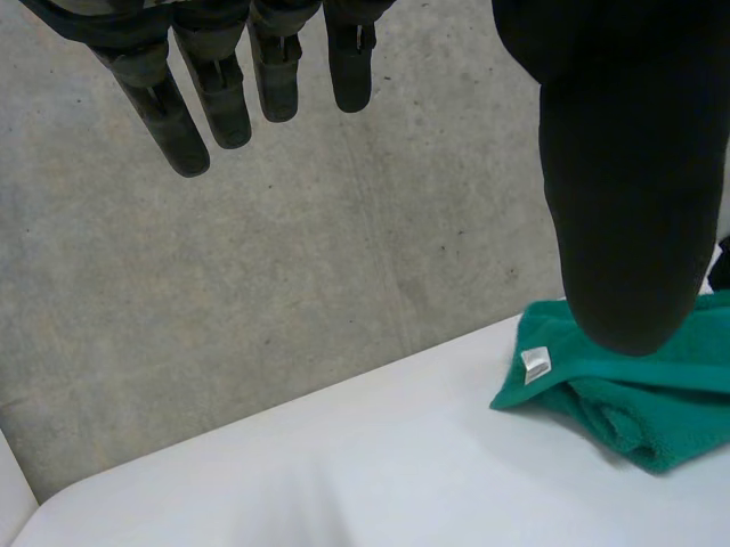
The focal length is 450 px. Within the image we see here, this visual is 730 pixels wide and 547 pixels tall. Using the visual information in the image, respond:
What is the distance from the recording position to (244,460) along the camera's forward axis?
1.842 feet

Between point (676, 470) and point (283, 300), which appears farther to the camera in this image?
point (283, 300)

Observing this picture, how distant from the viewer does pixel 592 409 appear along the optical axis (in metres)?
0.41

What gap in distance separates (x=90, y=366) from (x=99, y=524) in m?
0.20

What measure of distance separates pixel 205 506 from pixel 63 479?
0.27 metres

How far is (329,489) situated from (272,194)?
0.40 meters

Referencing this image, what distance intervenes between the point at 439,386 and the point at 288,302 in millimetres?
251

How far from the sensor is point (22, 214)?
1.852 ft

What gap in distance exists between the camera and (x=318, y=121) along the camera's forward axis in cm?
64.6

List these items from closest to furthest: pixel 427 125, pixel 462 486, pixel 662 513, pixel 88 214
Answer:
pixel 662 513
pixel 462 486
pixel 88 214
pixel 427 125

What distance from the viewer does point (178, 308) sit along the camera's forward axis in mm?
630

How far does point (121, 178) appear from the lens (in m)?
0.59

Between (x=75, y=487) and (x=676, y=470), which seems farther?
(x=75, y=487)

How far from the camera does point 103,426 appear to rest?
624 mm

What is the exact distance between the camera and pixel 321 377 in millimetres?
698

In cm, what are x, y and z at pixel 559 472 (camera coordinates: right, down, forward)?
(18.2, 18.4, 41.8)

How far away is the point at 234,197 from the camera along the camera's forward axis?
0.63 metres

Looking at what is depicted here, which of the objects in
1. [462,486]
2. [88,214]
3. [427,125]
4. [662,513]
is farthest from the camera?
[427,125]

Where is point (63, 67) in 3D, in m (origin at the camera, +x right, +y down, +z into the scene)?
(-0.379, -0.263, 0.555)

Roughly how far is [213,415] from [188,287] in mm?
195

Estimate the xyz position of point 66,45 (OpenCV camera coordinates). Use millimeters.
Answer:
(-373, -290, 553)

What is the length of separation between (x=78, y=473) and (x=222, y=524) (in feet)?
0.99

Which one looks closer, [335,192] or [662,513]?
[662,513]
